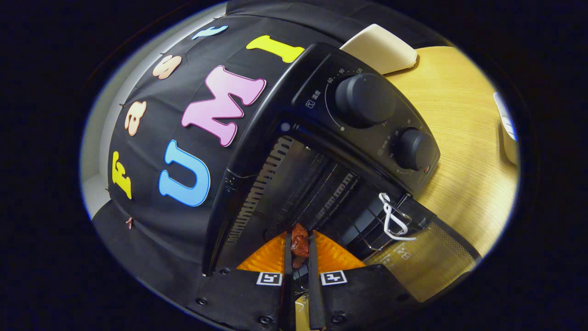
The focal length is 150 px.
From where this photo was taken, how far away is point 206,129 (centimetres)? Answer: 55.0 centimeters
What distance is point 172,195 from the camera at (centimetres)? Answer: 57.8 centimeters
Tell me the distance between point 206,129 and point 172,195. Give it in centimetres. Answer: 43.9 centimeters
